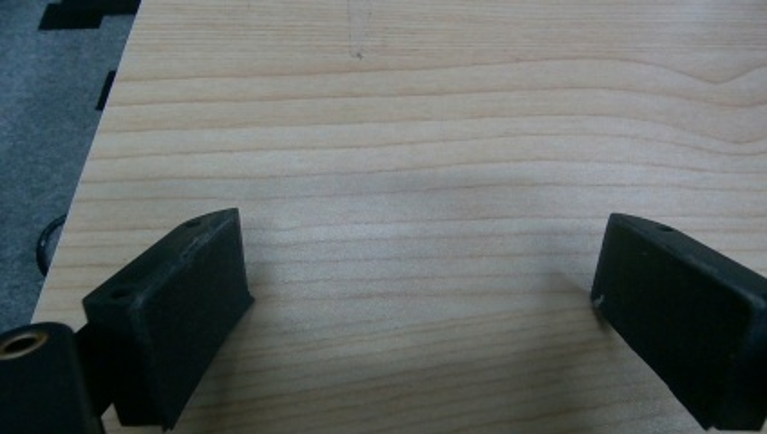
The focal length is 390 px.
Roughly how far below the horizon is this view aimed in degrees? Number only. 65
